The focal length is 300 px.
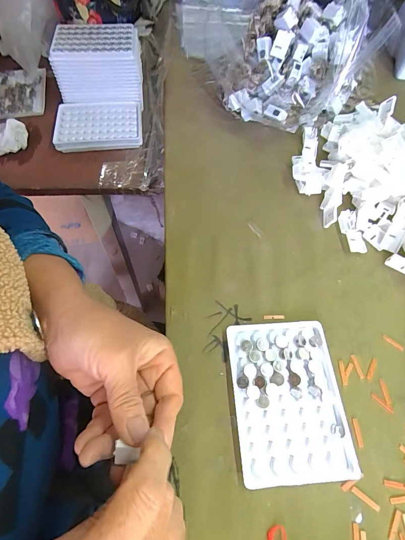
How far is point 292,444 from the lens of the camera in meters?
0.252

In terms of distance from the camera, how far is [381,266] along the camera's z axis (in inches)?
13.29

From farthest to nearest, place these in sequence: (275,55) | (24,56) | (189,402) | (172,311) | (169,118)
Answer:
(24,56)
(169,118)
(275,55)
(172,311)
(189,402)

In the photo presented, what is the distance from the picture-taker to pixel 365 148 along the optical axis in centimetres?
34.7

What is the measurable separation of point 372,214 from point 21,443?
41.0 cm

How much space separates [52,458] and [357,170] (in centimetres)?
44.1

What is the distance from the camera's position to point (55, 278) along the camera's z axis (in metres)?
0.247

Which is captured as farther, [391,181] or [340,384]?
[391,181]

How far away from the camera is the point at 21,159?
1.468ft

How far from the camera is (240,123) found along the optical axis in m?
0.435

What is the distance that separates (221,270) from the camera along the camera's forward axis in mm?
331

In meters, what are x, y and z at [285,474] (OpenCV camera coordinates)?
(0.067, 0.165, 0.242)

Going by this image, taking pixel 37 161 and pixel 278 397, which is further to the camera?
pixel 37 161

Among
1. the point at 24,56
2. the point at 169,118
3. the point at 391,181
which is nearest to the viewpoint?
the point at 391,181

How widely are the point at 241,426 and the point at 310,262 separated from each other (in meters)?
0.185

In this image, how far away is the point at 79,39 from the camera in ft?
1.480

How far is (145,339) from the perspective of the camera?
23.1 cm

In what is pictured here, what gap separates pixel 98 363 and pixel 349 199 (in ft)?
1.140

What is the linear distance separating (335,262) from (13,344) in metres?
0.312

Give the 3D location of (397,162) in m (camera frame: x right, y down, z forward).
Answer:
(0.222, -0.123, 0.339)

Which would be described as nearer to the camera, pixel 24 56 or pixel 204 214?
pixel 204 214

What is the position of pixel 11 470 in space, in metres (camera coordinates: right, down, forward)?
(-0.133, 0.140, 0.207)
